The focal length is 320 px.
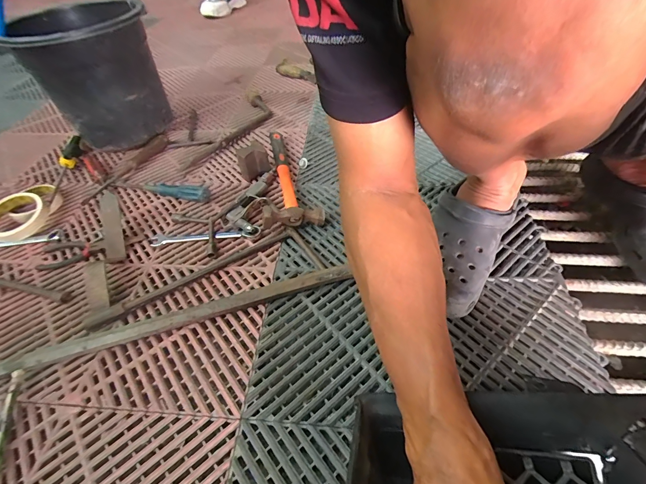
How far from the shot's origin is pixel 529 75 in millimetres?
125

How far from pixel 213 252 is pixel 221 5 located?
4.882 feet

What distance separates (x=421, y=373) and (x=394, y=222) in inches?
4.68

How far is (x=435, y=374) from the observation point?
23.2 cm

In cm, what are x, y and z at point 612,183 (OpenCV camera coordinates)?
(44.2, -9.0, 48.9)

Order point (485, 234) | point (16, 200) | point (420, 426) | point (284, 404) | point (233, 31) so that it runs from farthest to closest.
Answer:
point (233, 31) > point (16, 200) > point (485, 234) > point (284, 404) > point (420, 426)

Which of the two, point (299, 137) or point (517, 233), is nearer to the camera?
point (517, 233)

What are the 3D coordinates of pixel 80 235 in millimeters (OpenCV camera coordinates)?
(-422, -11, 564)

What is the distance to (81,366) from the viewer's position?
1.322ft

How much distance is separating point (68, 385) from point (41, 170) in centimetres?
57.5

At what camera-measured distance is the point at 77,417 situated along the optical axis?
0.363 metres

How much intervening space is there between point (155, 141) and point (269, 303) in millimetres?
510

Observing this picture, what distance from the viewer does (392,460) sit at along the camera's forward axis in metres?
0.283

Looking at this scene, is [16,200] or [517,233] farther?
[16,200]

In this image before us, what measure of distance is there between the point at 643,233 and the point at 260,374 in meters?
0.553

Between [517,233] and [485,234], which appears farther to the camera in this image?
[517,233]

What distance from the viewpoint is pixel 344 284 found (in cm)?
45.2

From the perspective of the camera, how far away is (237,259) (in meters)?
0.490

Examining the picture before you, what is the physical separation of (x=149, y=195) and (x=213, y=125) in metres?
0.267

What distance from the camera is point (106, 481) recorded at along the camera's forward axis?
32.1cm

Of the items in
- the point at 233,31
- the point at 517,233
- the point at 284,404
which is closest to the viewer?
the point at 284,404

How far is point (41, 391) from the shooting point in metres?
0.386

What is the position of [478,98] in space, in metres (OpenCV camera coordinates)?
(0.069, -0.064, 0.143)
